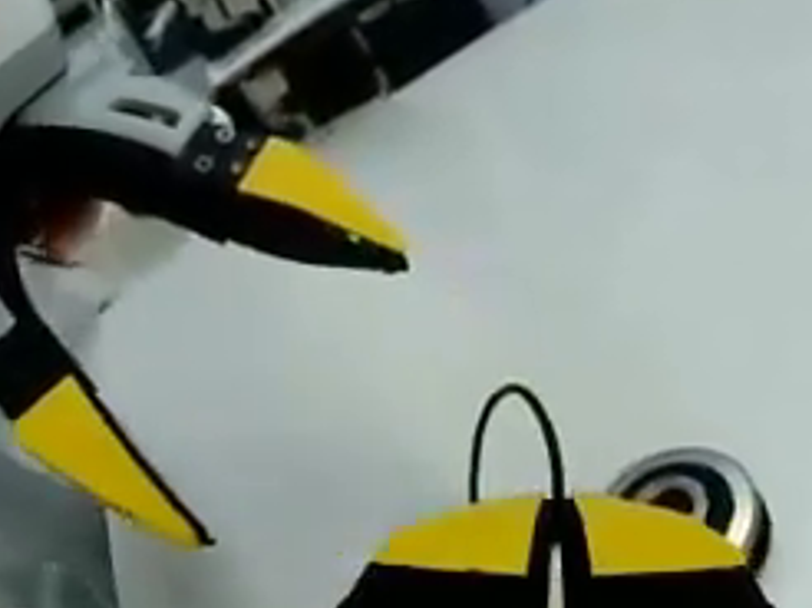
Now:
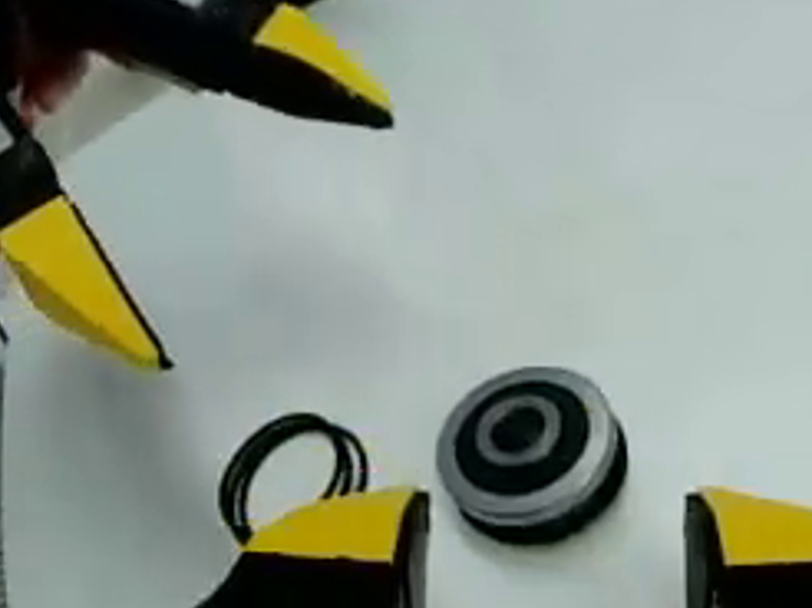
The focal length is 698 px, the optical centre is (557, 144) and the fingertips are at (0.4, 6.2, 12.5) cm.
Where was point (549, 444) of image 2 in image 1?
[701, 518]
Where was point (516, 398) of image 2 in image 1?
[661, 480]
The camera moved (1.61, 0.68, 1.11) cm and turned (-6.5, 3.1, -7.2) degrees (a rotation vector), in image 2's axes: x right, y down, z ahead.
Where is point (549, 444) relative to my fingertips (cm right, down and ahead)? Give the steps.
In image 1: (701, 518)
Lens distortion: too large to triangulate
Estimated depth ≈ 14.2 cm
Right of the camera ≈ -0.2 cm
Down from the camera ≈ 6.5 cm
From the fingertips = (right, down, depth) - fingertips = (-0.2, 6.5, 14.2) - (0.4, 6.2, 12.5) = (-0.6, 0.3, 1.7) cm
Is that point where the fingertips would close? no
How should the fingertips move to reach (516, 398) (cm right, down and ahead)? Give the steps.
In image 1: (661, 480)
Lens distortion: too large to triangulate
Estimated depth ≈ 15.5 cm
Right of the camera ≈ -1.0 cm
Down from the camera ≈ 5.9 cm
From the fingertips = (right, down, depth) - fingertips = (-1.0, 5.9, 15.5) - (0.4, 6.2, 12.5) = (-1.4, -0.3, 3.0) cm
Is that point where the fingertips would close? no
